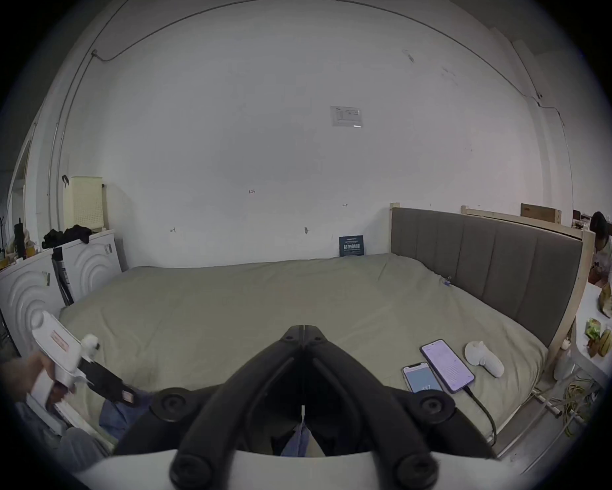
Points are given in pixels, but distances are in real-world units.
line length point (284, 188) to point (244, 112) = 0.62 m
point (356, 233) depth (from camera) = 1.27 m
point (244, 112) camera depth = 1.03 m
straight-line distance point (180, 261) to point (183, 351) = 1.03 m
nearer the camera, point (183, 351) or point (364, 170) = point (183, 351)
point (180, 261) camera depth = 1.20 m
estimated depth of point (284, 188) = 1.17 m
